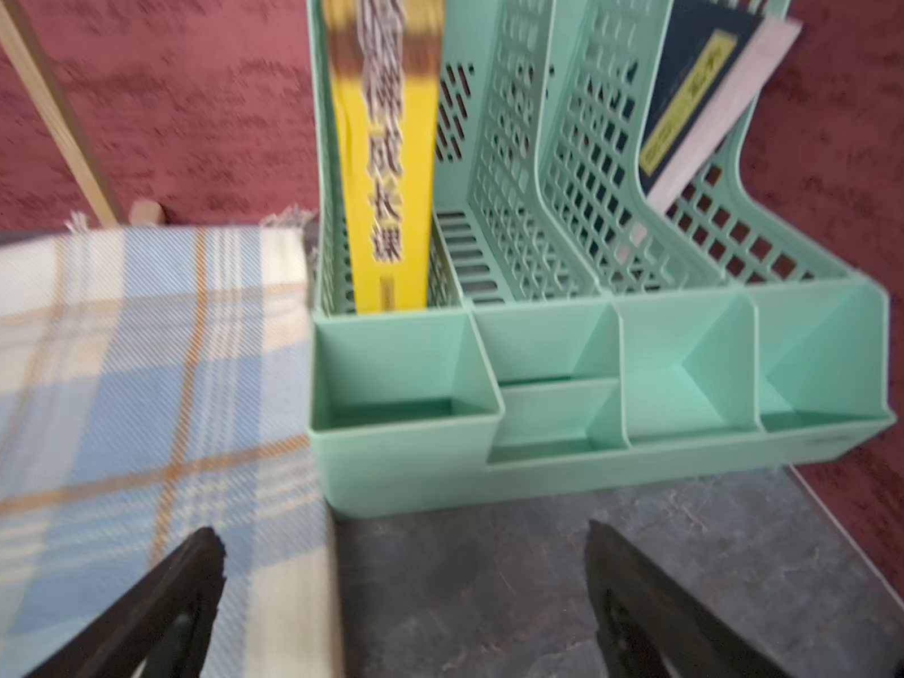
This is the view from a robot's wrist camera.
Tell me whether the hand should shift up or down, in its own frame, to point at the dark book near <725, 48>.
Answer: up
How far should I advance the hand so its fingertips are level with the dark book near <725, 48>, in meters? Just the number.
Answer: 0.265
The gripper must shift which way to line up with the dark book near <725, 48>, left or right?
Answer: right
